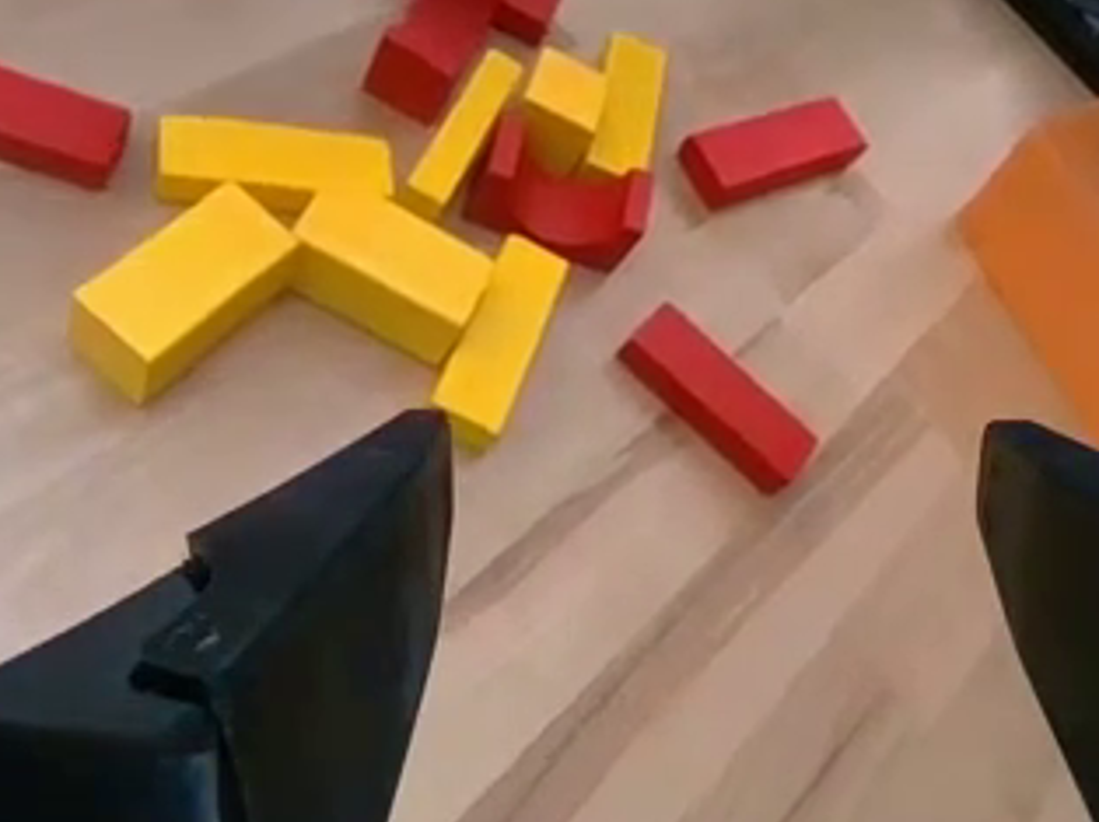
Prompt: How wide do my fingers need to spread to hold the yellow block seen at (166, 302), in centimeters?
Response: 3.4 cm

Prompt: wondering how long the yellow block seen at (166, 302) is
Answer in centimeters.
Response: 6.5 cm

